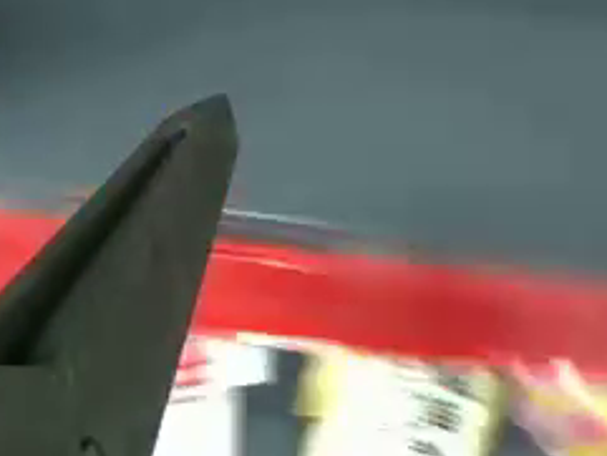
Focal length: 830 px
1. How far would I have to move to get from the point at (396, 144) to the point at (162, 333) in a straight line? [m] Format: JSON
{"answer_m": 0.219}
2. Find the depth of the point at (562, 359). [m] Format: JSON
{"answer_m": 0.293}
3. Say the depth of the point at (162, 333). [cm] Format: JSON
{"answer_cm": 10.8}
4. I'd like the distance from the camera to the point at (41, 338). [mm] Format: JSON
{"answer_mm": 90}
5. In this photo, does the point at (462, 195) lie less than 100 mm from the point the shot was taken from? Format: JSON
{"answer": false}
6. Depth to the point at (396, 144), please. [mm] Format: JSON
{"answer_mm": 316}
